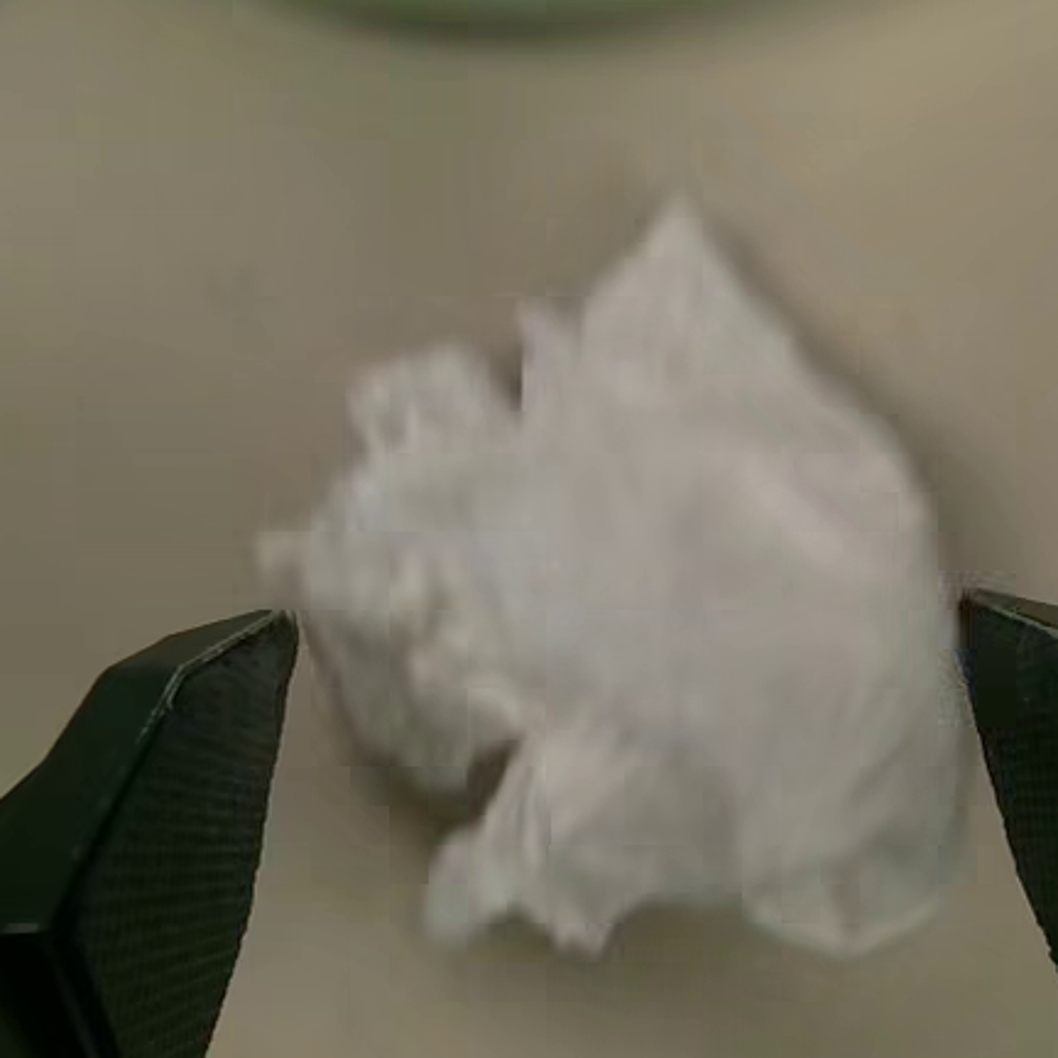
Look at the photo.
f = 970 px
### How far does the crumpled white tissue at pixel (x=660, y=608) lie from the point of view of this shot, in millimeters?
99 millimeters

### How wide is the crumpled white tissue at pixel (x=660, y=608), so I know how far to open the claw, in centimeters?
6.6 centimeters

